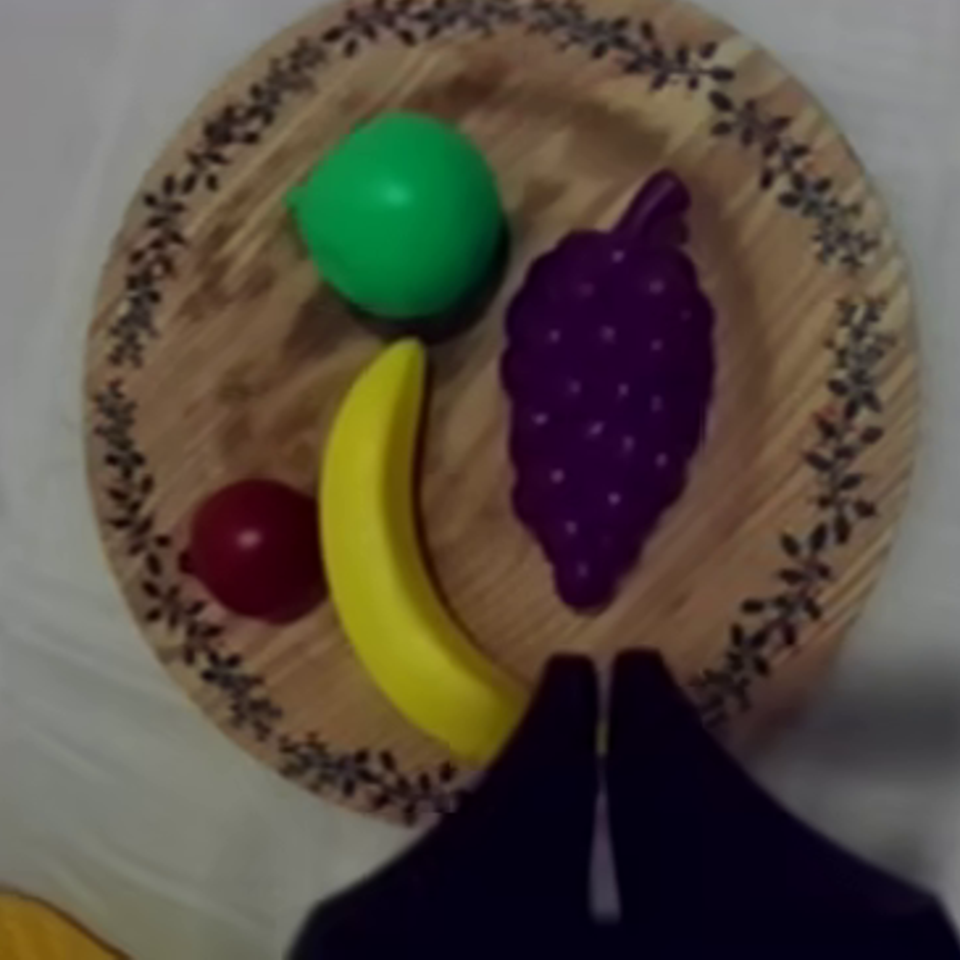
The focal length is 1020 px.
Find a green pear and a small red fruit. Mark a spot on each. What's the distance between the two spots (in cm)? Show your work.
Green pear: at (395, 216), depth ≈ 31.0 cm
Small red fruit: at (253, 548), depth ≈ 33.9 cm
Gap across the image ≈ 11.9 cm
Depth gap = 33.9 - 31.0 = 2.9 cm
Distance = √(gap across the image² + depth gap²) = √(11.9² + 2.9²) = 12.2 cm
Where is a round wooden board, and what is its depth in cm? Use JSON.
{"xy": [771, 211], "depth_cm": 33.6}
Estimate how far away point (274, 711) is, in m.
0.375
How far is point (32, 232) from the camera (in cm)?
41.4
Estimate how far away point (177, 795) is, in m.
0.396
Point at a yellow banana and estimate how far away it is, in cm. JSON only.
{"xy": [382, 558], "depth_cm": 33.3}
